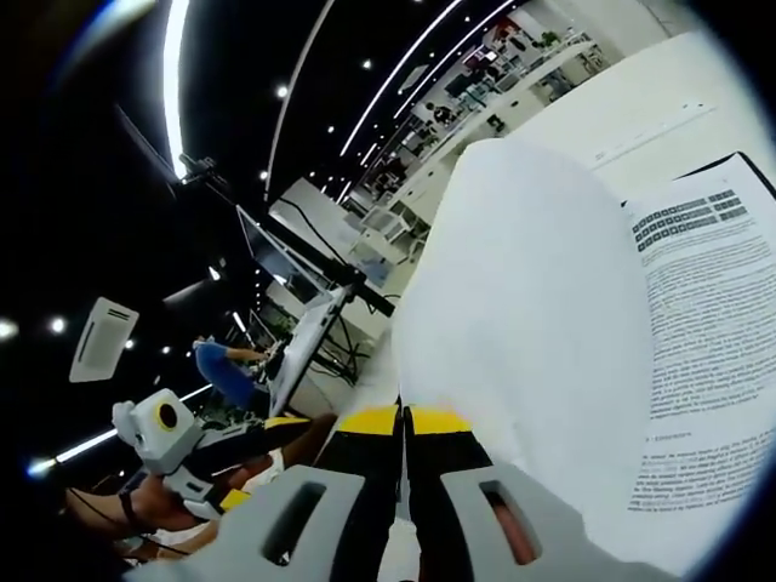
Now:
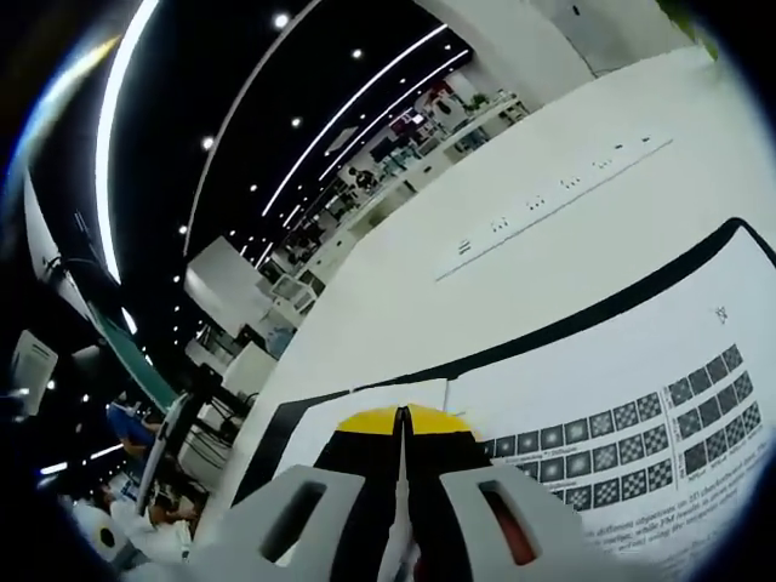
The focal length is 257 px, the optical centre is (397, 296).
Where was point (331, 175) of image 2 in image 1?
[405, 112]
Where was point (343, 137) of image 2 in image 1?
[415, 75]
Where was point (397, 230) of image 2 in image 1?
[517, 151]
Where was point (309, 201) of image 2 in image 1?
[386, 139]
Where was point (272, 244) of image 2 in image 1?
[350, 182]
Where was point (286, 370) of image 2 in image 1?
[435, 260]
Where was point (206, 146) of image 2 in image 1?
[280, 94]
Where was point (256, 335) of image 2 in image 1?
[348, 266]
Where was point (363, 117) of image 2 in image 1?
[432, 55]
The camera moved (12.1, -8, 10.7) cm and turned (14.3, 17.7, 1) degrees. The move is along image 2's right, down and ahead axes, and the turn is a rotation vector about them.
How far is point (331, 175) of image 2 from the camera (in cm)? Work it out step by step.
In image 1: (405, 112)
Lens distortion: too large to triangulate
Estimated depth ≈ 526.2 cm
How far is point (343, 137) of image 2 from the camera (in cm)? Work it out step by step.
In image 1: (415, 75)
Lens distortion: too large to triangulate
Estimated depth ≈ 505.7 cm
